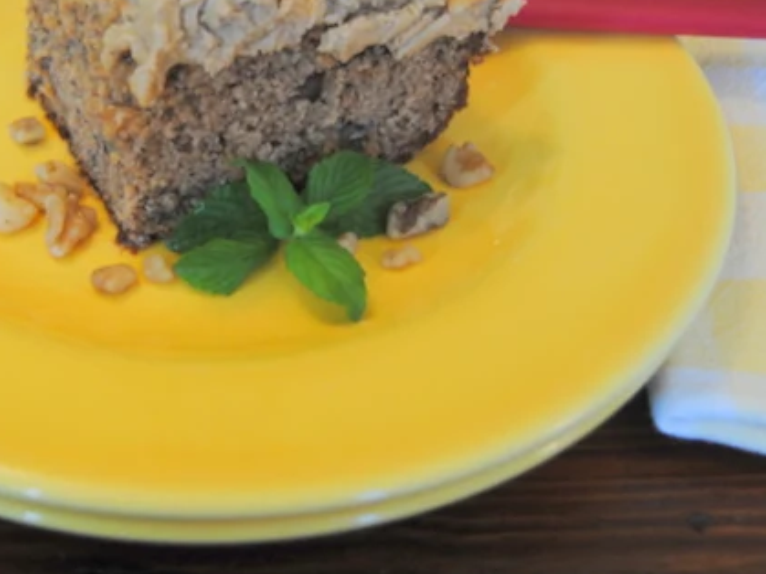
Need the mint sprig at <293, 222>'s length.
5.3 cm
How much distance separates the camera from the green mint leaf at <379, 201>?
35.2 cm
